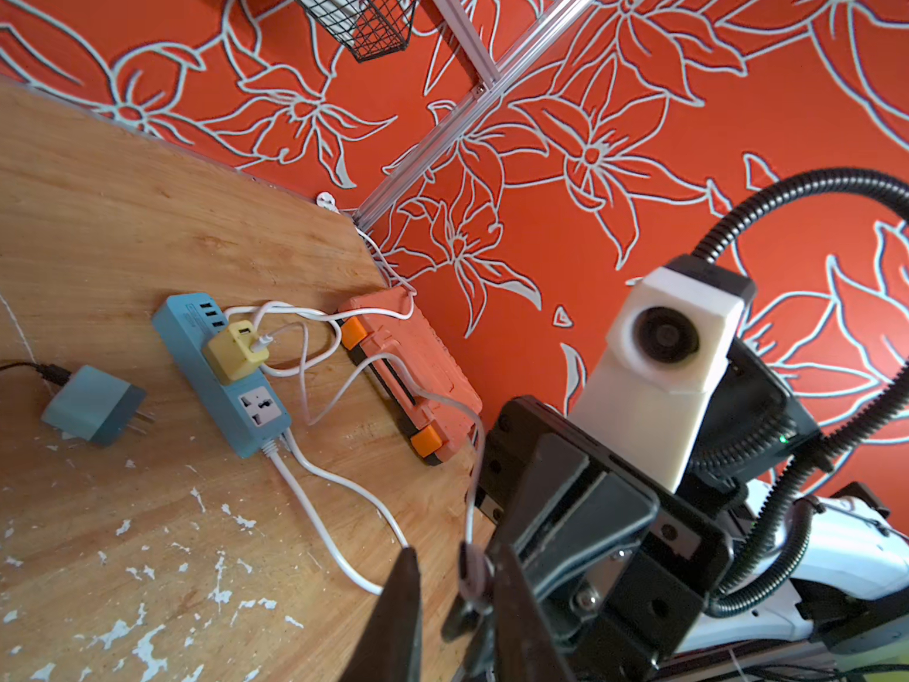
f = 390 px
### For the log: distance between the blue power strip near 225,389 and the grey adapter near 93,406? Use a full sentence.
The 3D distance between the blue power strip near 225,389 and the grey adapter near 93,406 comes to 97 millimeters.

### Depth to the yellow charger near 234,352, please. Use a full sentence.
The yellow charger near 234,352 appears at a camera distance of 355 millimeters.

### Does a 30 millimeters opening suffice to grasp the yellow charger near 234,352 across its width? Write 1 for yes and 0 for no.
0

